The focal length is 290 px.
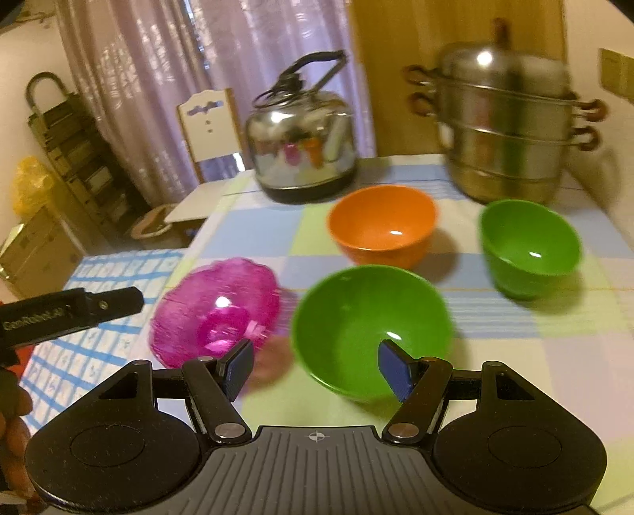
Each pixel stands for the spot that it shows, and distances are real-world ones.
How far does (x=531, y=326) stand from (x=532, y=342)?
0.076ft

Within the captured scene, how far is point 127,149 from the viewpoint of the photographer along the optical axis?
165.9 cm

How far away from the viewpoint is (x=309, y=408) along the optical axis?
0.945 ft

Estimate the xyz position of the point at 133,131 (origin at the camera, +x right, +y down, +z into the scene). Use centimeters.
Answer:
(-122.1, -95.5, 154.8)

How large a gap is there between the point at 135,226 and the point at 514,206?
2.23 m

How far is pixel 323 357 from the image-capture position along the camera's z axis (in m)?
0.29

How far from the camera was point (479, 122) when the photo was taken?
0.36 m

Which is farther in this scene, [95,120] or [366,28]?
[95,120]

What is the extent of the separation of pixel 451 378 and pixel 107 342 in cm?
102.2

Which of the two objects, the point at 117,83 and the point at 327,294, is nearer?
the point at 327,294

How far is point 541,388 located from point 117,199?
2445mm

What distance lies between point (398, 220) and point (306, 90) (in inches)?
11.94

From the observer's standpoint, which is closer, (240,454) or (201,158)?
(240,454)

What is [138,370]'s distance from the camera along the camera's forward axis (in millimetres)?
77

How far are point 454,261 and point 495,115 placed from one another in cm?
23.6

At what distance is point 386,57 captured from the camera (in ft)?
1.60

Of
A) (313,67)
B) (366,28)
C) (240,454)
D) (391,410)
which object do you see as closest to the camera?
(240,454)

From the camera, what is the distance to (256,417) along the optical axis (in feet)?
0.95

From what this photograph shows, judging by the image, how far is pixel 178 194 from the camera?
186.7cm

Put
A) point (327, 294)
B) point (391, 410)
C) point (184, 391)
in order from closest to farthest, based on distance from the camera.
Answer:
point (184, 391) → point (391, 410) → point (327, 294)

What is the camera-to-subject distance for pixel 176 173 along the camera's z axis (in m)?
1.73

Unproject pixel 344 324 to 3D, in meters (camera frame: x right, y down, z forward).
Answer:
(0.032, 0.056, 0.323)

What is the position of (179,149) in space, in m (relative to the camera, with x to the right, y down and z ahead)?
(-0.837, -0.769, 1.581)
